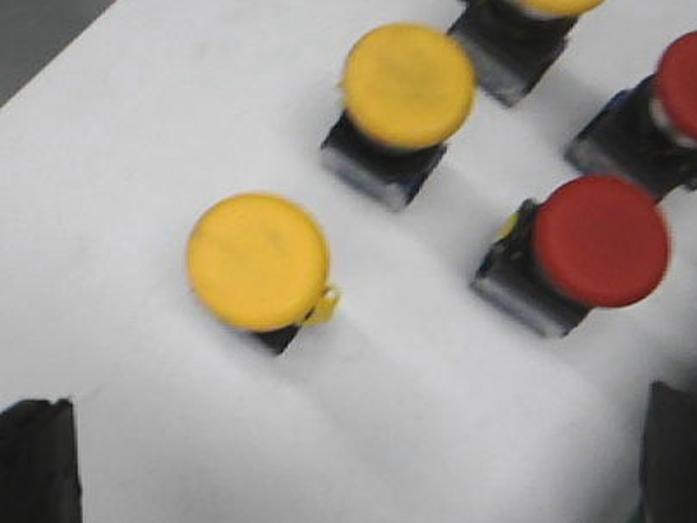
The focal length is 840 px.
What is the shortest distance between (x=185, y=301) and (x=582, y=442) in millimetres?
146

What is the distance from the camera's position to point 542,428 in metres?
0.29

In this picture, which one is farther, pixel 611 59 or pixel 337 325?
pixel 611 59

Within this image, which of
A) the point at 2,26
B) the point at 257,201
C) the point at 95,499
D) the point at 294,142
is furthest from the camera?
the point at 2,26

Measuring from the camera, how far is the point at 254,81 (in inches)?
12.25

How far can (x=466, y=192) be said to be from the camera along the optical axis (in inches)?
12.21

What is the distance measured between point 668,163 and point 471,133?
0.235 ft

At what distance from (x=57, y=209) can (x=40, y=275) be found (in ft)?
0.08

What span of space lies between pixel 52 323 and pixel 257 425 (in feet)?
0.25

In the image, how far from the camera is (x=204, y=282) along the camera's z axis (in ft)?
0.72

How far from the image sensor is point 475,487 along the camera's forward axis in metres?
0.29

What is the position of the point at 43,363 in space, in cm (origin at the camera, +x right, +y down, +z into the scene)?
(-10.1, 3.4, 28.4)

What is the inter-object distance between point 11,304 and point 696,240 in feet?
0.80

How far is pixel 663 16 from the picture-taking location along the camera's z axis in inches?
13.10

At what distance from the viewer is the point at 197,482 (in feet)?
0.92

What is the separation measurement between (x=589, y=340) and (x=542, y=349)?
1.8cm

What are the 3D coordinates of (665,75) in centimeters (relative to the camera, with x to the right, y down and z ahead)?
(9.2, -5.4, 24.6)

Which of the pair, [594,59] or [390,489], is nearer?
[390,489]

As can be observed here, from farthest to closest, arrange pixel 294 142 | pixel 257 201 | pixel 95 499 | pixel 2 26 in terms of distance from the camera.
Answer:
pixel 2 26 → pixel 294 142 → pixel 95 499 → pixel 257 201

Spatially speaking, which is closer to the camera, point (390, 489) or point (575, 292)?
point (575, 292)

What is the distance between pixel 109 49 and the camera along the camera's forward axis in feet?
1.01

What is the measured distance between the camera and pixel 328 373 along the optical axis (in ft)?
0.96

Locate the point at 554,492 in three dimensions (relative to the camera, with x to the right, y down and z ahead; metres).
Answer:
(0.071, 0.079, 0.291)
